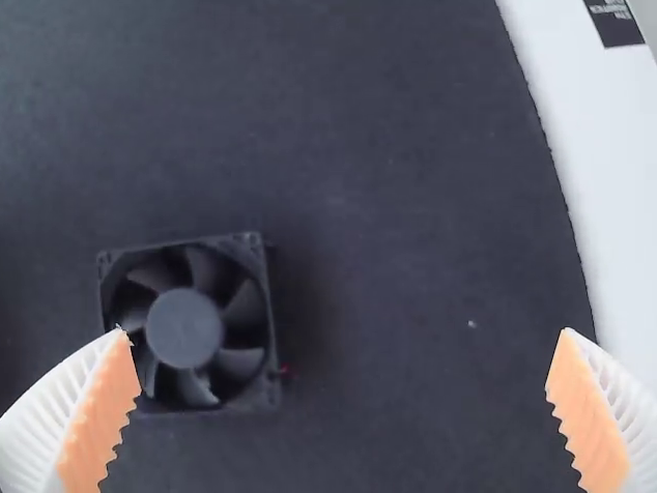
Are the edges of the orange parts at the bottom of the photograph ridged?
Yes, they are ridged.
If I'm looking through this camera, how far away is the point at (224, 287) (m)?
0.288 m
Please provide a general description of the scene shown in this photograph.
A square black fan with a round central hub lies on a dark, flat surface. Two gripper fingers in white and orange, with ridged edges, extend into view from the lower left and lower right. A white area borders the dark surface on the right, with a small black label at the upper right corner.
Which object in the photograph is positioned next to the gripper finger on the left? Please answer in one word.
Fan
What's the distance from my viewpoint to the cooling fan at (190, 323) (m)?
0.282 m
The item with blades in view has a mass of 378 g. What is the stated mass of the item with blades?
The stated mass is 378 g.
